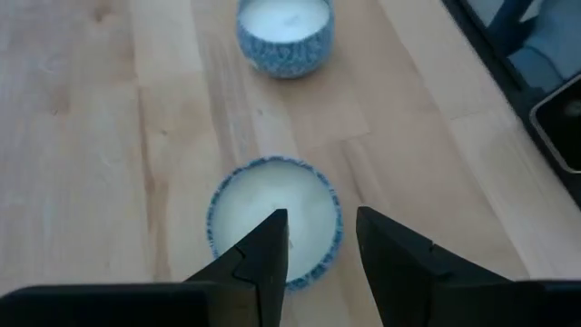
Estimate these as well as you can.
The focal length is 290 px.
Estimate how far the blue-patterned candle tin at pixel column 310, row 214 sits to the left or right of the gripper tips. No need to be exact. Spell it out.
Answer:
Two millimetres to the left
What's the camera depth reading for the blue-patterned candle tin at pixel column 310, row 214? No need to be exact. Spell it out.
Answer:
One hundred thirty-four millimetres
